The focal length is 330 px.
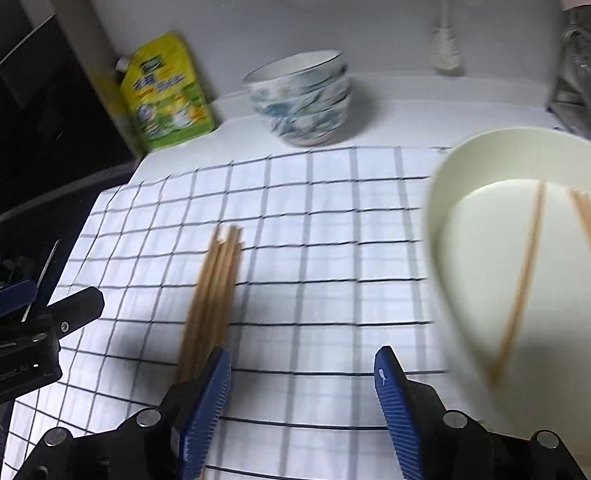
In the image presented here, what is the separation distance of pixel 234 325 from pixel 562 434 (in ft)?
0.860

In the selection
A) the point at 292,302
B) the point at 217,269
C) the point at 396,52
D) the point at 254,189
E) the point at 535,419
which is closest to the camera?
the point at 535,419

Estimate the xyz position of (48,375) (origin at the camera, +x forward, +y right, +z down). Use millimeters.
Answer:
(95, -99, 50)

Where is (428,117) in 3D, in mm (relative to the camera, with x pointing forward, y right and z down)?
(400, 178, -171)

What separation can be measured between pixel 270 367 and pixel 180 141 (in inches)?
15.58

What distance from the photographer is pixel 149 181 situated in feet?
1.354

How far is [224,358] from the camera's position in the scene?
0.110m

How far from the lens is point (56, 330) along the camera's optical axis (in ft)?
0.406

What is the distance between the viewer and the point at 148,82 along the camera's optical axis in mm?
430

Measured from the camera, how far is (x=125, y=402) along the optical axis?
23.0cm

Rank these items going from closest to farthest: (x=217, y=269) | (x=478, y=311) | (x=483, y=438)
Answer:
(x=483, y=438)
(x=478, y=311)
(x=217, y=269)

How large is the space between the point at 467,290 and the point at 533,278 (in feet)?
0.195

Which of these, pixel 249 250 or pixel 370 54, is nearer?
pixel 249 250

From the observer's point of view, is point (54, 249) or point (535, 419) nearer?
point (535, 419)

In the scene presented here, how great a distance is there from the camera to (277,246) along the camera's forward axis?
0.302 metres

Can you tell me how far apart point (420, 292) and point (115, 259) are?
1.076ft

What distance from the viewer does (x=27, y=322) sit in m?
0.108

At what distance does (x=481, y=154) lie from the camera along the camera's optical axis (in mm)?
242

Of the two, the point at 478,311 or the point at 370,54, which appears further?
the point at 370,54

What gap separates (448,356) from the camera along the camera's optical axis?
17.6 cm

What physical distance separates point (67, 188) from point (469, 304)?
0.658 meters

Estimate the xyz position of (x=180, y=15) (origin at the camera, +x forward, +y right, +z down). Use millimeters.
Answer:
(368, -162, -327)

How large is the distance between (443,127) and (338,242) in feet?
0.773
